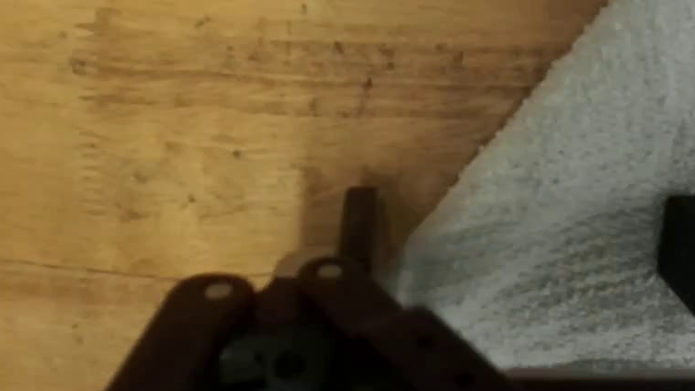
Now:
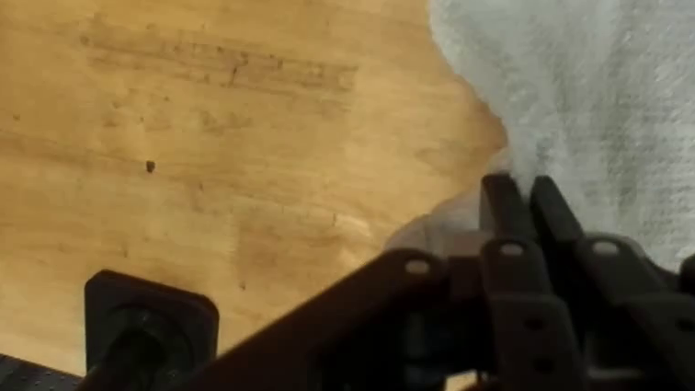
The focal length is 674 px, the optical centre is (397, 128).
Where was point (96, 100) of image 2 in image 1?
[103, 175]
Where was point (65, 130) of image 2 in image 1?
[48, 237]
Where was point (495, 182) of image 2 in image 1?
on the gripper
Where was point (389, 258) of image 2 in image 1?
on the gripper
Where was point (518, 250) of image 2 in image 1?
on the gripper
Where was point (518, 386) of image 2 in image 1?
on the gripper
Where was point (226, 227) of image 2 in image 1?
hidden
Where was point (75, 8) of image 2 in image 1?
[60, 8]
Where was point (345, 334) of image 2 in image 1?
on the gripper
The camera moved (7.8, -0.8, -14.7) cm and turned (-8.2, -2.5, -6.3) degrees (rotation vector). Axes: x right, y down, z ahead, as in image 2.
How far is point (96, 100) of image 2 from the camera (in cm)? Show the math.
In image 1: (103, 175)
Lens distortion: small
With the camera's turn undone = (103, 175) rotated by (8.2, 2.5, 6.3) degrees = (138, 48)
Parallax in y = 48 - 100 = -52 px
Pixels from centre = 48 - 128 = -80 px
Depth = (focal length * move down - pixels from centre * move ahead) / parallax = (674 * (-0.8) - (-80) * (-14.7)) / (-52) = (-539.2 - 1176) / (-52) = -1715.2 / (-52) = 33.0 cm
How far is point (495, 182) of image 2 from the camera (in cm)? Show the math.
In image 1: it moves with the camera, so can't triangulate
Depth ≈ 16.1 cm
